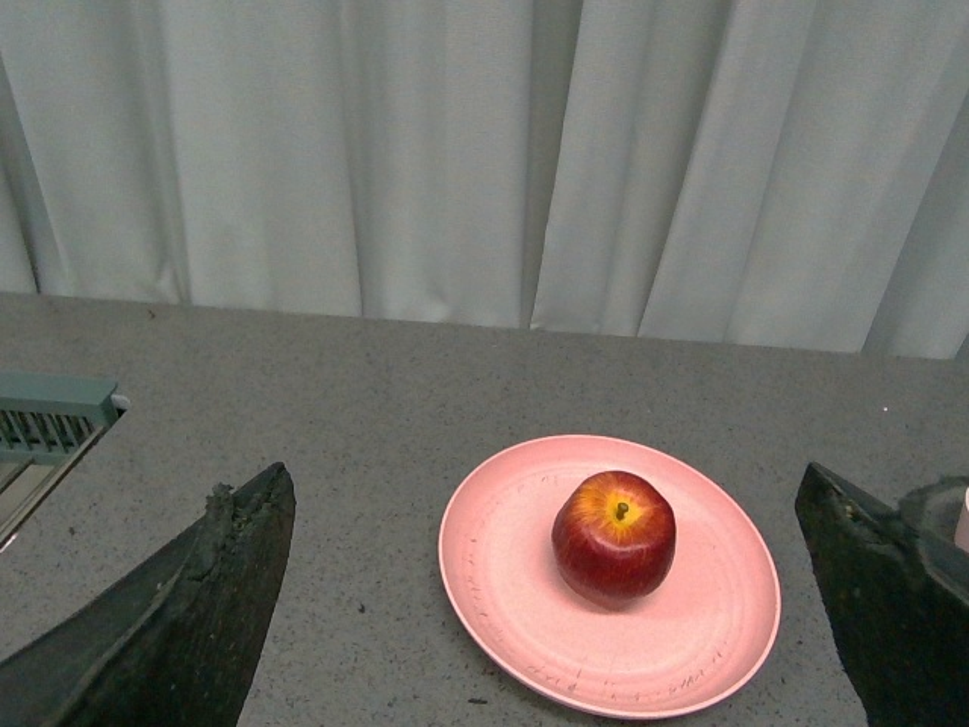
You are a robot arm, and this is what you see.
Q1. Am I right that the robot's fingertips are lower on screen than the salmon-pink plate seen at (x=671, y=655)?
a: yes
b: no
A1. b

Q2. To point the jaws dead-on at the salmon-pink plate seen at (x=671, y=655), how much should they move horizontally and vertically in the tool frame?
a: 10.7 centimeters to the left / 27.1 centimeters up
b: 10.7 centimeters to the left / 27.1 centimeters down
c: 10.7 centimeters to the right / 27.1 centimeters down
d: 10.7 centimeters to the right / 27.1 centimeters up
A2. c

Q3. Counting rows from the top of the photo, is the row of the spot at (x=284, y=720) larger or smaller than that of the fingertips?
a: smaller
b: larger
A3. b

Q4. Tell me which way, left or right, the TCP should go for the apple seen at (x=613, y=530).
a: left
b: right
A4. b

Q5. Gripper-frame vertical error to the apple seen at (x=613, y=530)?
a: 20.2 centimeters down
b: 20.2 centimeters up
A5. a

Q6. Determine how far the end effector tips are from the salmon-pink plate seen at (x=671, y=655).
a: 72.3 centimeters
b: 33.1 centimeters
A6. b

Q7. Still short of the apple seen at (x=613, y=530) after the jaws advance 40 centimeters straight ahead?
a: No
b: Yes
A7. a

